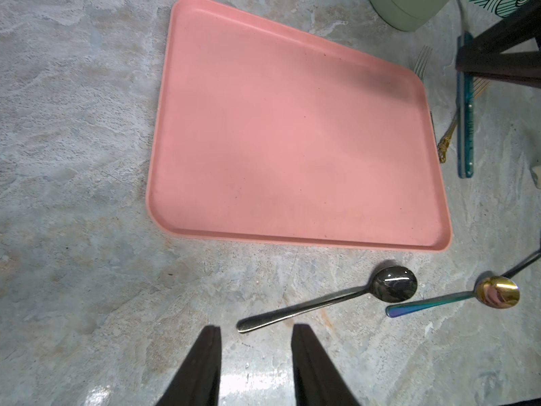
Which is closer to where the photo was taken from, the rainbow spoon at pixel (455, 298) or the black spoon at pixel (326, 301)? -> The black spoon.
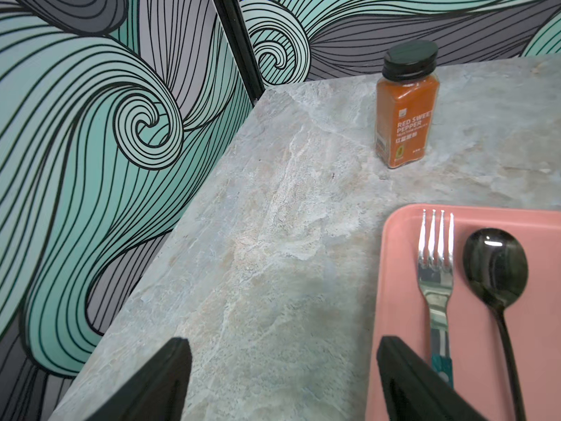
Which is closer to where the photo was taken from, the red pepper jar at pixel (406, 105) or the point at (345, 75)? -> The red pepper jar at pixel (406, 105).
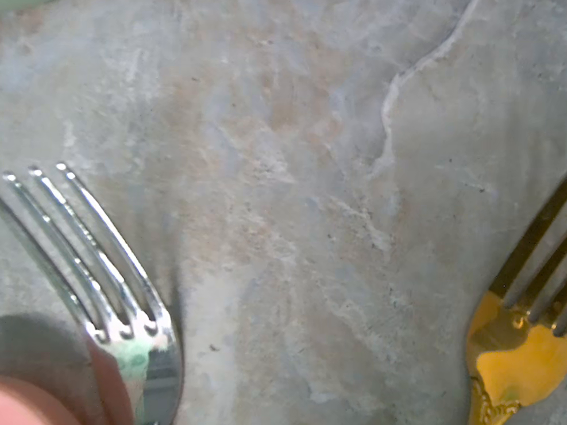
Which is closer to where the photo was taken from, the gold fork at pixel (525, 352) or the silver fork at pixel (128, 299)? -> The gold fork.
